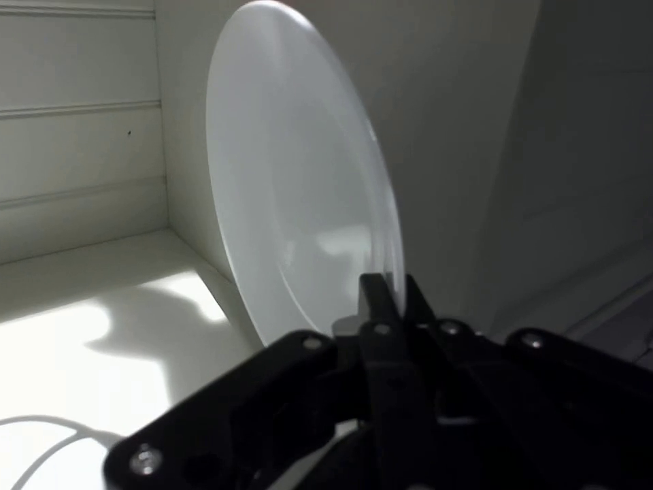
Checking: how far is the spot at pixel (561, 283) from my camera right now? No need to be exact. 0.32 meters.
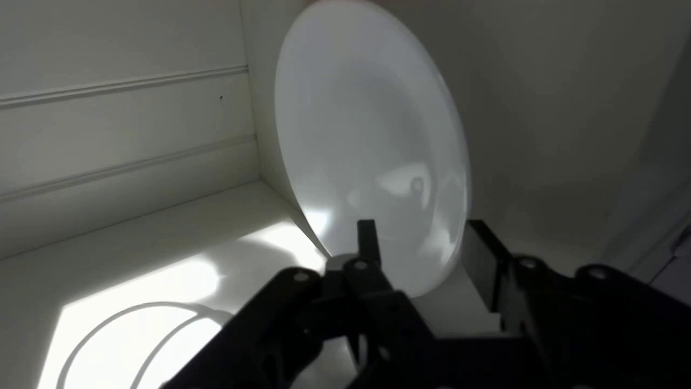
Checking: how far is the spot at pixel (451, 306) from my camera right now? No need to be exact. 0.22 meters.
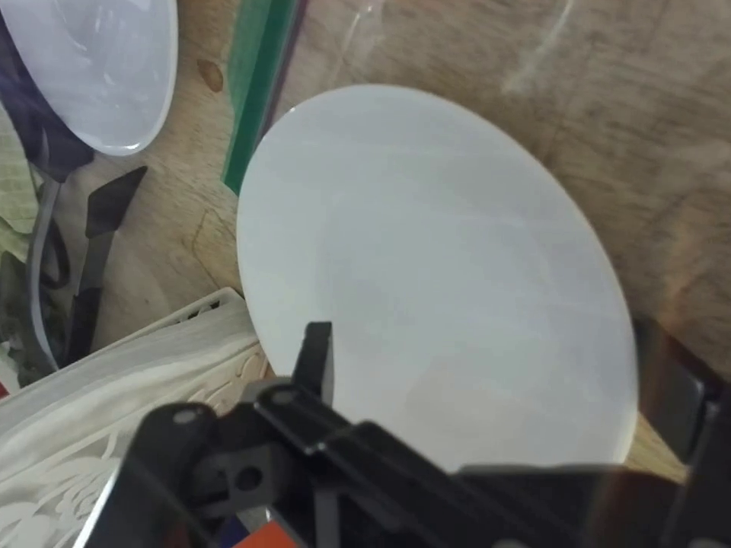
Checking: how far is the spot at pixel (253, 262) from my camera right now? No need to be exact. 0.24 meters.
